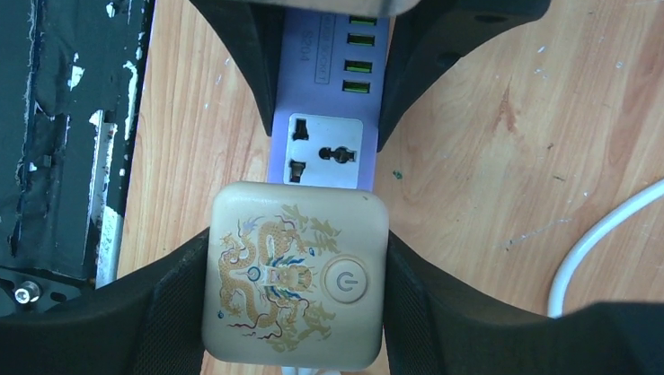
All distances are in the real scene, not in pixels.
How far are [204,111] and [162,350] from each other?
0.514 feet

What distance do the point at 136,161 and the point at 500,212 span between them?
0.214m

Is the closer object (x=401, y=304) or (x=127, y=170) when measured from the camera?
(x=401, y=304)

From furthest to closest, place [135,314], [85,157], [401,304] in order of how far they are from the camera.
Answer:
[85,157] → [401,304] → [135,314]

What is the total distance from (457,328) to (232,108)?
186 millimetres

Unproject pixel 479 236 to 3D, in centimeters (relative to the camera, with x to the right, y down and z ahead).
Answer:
(8.4, 2.8, 22.5)

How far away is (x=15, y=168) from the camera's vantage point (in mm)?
226

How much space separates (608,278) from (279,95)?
8.28 inches

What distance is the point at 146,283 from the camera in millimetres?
89

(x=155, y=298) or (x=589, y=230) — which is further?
(x=589, y=230)

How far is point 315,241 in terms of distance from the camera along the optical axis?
0.117 meters

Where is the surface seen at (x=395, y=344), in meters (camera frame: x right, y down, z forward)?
(0.018, 0.046, 0.113)

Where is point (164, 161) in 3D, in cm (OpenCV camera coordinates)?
(-10.0, -1.5, 22.5)

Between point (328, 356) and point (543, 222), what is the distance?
162 mm

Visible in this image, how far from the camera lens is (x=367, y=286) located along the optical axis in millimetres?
117

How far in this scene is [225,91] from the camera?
21.6 centimetres

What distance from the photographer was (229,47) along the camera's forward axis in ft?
0.439

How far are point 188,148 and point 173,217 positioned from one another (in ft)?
0.143

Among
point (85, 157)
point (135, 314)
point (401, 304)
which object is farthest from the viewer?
point (85, 157)

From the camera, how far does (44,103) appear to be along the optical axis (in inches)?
8.67

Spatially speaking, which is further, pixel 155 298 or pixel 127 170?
pixel 127 170

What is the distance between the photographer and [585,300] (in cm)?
22.9

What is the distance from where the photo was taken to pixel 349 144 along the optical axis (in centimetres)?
17.9
